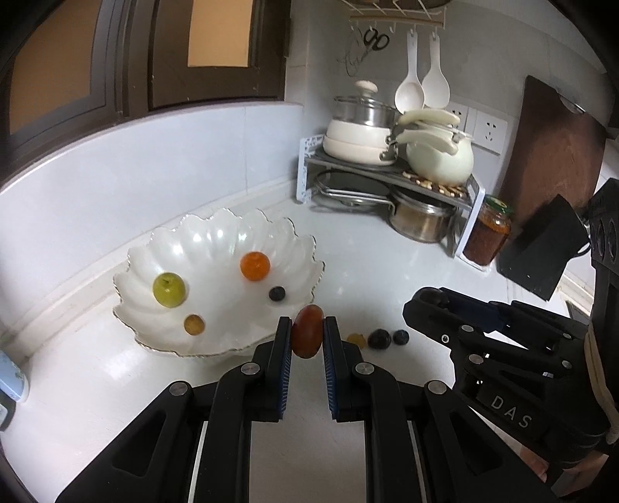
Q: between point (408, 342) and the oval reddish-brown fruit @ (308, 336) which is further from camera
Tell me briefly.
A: Point (408, 342) is the more distant one.
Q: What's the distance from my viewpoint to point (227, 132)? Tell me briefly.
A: 38.7 centimeters, roughly.
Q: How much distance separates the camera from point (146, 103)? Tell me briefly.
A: Around 27.5 centimeters.
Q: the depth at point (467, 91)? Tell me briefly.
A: Estimated at 35.9 centimeters.
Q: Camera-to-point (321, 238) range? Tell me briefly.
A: About 47.4 centimeters.
